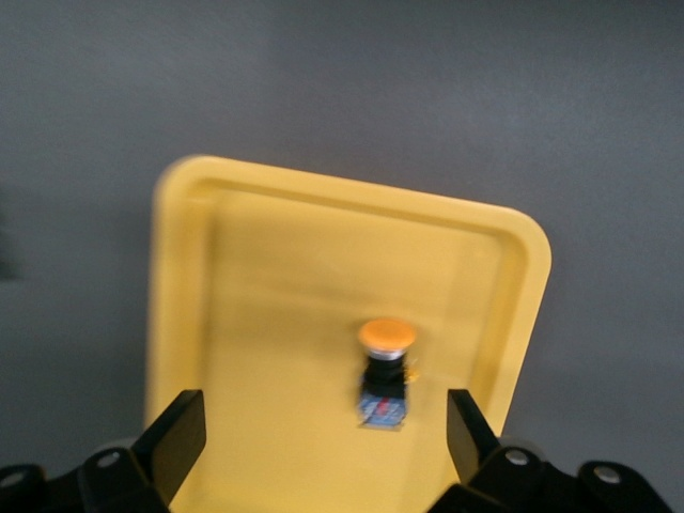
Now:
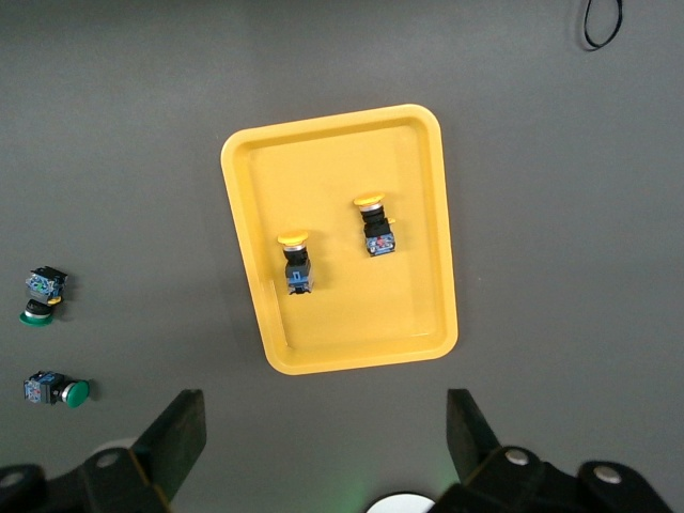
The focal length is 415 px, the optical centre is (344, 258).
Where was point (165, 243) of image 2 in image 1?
[46, 282]
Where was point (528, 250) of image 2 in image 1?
hidden
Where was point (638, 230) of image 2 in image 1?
out of view
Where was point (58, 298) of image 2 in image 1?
out of view
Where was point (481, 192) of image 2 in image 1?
[570, 376]
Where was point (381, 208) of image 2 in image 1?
[401, 359]
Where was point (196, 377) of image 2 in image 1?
hidden
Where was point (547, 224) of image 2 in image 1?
[657, 458]
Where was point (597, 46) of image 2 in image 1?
out of view
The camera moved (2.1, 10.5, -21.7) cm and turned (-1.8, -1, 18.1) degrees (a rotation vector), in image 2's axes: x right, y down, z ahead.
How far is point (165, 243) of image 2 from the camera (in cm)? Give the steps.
Match in image 1: (46, 282)
Lens distortion: small
Without the rotation = (46, 282) rotated by (1.8, 1, -18.1) degrees = (78, 358)
Disparity in y = 358 − 243 = 115 px
Pixels from centre = 358 − 258 = 100 px
Depth = (focal length × move down − pixels from centre × move ahead) / disparity = (415 × 10.5 − 100 × (-21.7)) / 115 = (4357.5 − (-2170)) / 115 = 6527.5 / 115 = 56.8 cm
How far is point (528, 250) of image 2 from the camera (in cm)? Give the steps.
Match in image 1: hidden, so can't triangulate
Depth by eye ≈ 54.8 cm
